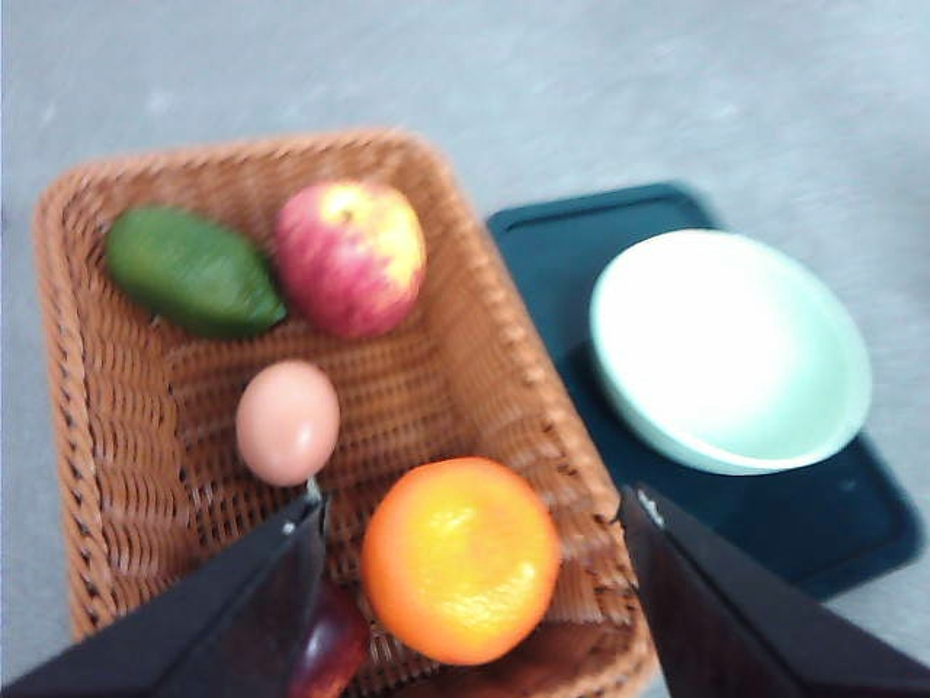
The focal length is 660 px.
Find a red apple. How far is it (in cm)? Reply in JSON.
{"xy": [350, 236], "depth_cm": 29.9}
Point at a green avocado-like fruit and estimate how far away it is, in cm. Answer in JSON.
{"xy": [182, 265], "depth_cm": 29.8}
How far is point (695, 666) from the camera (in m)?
0.097
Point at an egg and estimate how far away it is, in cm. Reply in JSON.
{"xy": [288, 406], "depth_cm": 28.5}
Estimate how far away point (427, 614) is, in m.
0.241
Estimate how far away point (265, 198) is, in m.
0.354
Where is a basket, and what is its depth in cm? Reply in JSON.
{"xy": [160, 493], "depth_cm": 28.0}
